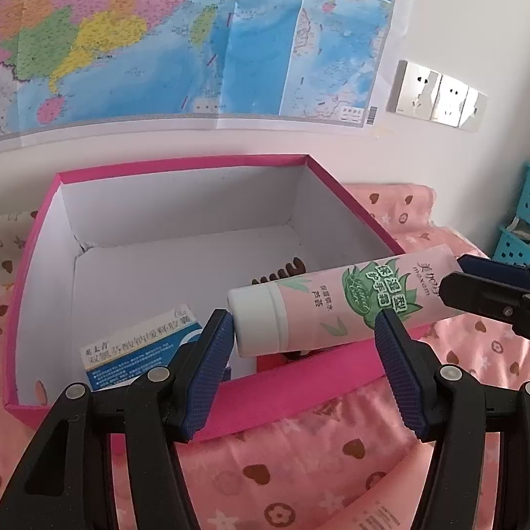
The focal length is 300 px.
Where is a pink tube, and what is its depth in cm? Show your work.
Position in the image: (339, 302)
Edges: (339, 267), (355, 341)
Span in the image = sqrt((355 - 339)**2 + (341 - 267)**2) = 76 px
Actual span ~ 3.6 cm
Distance = focal length * actual span / span in the image = 300 * 3.6 / 76 = 14.2 cm
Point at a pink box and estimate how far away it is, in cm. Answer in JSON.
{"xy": [59, 206], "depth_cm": 22.7}
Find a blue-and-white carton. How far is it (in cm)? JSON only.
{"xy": [138, 348], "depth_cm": 19.5}
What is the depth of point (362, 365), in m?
0.195
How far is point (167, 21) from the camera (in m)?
0.226
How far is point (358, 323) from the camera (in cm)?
13.2
